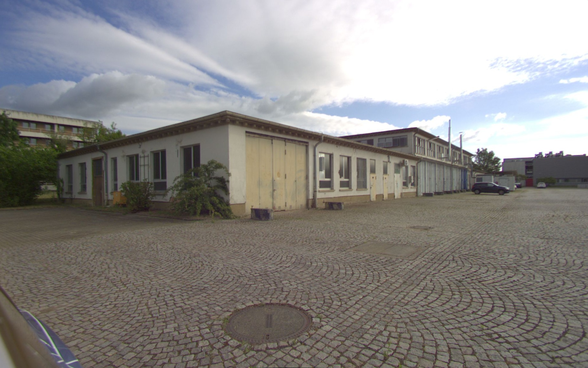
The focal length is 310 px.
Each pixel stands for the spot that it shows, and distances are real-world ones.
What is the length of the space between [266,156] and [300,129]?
7.63ft

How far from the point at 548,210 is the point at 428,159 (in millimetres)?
20740

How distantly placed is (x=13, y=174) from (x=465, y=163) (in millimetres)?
66526

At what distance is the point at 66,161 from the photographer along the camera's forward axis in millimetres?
25716

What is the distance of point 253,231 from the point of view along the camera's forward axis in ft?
31.0

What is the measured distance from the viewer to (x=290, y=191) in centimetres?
1618

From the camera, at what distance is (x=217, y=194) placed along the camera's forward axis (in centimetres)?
1317

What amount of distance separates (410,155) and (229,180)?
22.3 m

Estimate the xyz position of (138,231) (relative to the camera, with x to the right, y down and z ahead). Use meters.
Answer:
(-4.72, 1.49, 9.58)

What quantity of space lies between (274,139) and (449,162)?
1640 inches

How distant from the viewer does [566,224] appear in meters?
10.3

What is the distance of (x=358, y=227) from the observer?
33.2 ft

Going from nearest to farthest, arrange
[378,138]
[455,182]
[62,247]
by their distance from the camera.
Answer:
1. [62,247]
2. [378,138]
3. [455,182]

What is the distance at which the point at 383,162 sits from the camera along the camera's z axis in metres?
25.9

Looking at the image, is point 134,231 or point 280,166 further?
point 280,166

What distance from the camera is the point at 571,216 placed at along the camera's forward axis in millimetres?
13317

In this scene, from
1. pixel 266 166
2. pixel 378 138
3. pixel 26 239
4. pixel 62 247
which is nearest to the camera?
pixel 62 247

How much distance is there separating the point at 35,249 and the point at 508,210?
839 inches

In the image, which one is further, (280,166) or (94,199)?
(94,199)

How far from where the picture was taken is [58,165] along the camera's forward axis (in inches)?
1056

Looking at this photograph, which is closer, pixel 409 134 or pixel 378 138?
pixel 409 134

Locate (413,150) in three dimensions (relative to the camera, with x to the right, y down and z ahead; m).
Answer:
(13.65, -3.44, 33.51)

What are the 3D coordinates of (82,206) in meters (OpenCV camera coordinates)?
(-14.95, 1.66, 22.05)
